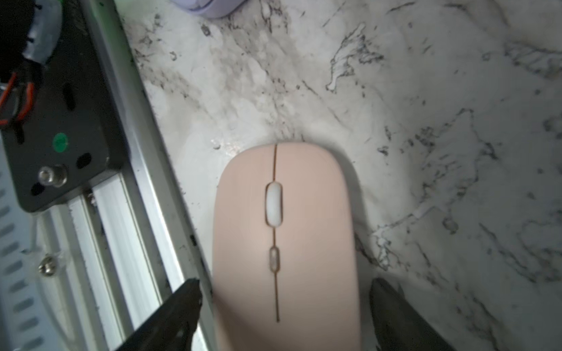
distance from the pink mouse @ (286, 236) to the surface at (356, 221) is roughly 1.3 inches
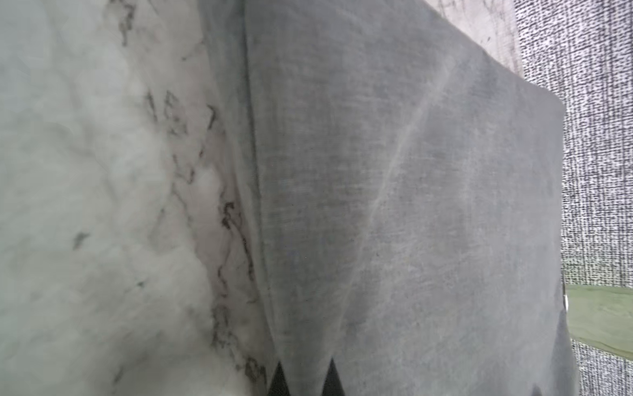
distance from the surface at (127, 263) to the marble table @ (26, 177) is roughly 1.2 inches
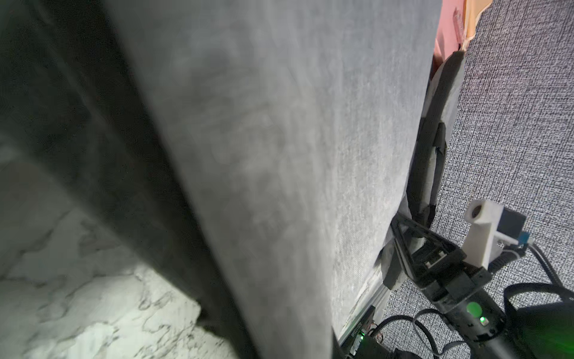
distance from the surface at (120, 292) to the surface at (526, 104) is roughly 28.7 inches
